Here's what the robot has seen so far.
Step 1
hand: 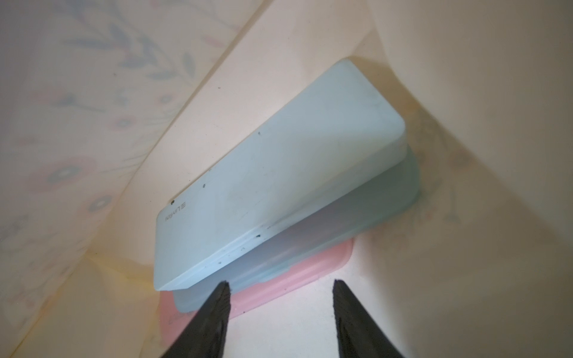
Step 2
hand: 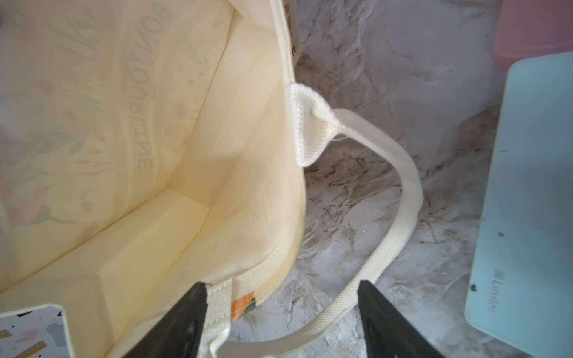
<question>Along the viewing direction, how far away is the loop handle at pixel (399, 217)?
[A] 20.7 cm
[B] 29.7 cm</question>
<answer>A</answer>
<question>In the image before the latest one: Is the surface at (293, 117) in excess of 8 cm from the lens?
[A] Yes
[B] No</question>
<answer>A</answer>
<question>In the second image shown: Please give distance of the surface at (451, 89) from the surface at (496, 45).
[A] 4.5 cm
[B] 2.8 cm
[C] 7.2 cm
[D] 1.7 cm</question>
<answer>A</answer>
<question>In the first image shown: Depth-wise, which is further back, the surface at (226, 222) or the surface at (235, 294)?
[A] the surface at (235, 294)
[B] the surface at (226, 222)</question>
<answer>A</answer>
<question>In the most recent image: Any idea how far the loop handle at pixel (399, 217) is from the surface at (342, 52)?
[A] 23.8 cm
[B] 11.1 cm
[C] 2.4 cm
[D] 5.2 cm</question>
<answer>A</answer>
